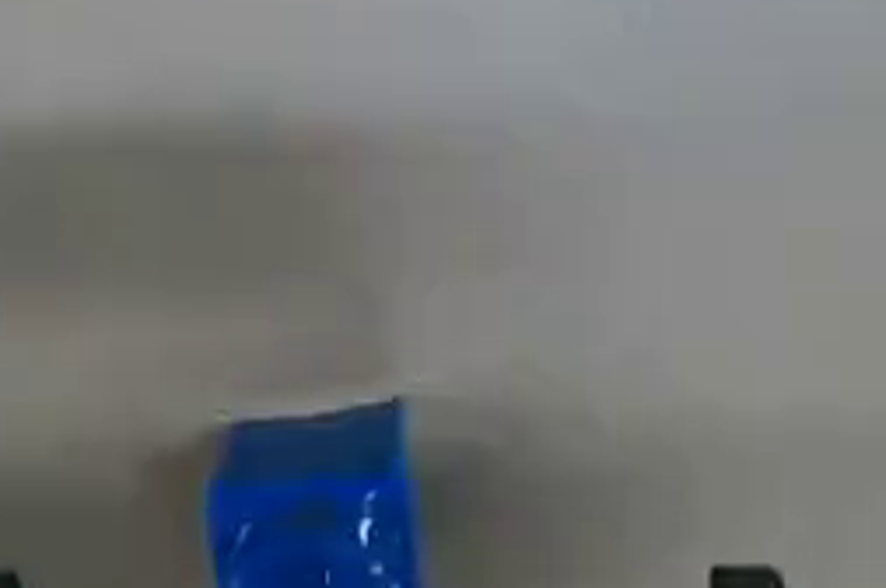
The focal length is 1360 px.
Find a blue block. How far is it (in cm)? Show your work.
Location: (313, 558)
Endpoints: (214, 573), (420, 552)
Size in pixels = √((420 - 214)² + (573 - 552)²) = 207 px
Real size ≈ 3.0 cm
Depth = focal length · real size / size in pixels = 1360 · 3.0 / 207 = 19.7 cm
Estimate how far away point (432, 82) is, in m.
0.232
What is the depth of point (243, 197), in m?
0.232
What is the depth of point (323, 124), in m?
0.232
